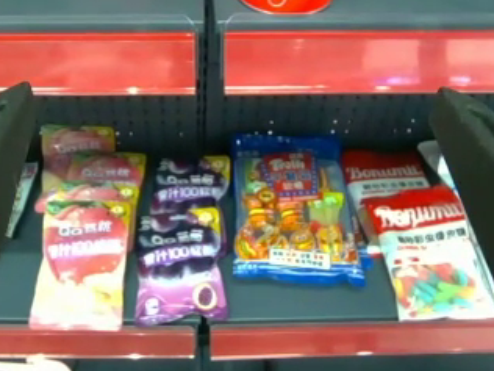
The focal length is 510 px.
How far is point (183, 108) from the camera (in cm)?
76.4
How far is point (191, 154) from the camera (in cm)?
78.2
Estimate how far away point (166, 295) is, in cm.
61.5
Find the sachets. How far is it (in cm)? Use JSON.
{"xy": [168, 235], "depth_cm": 68.1}
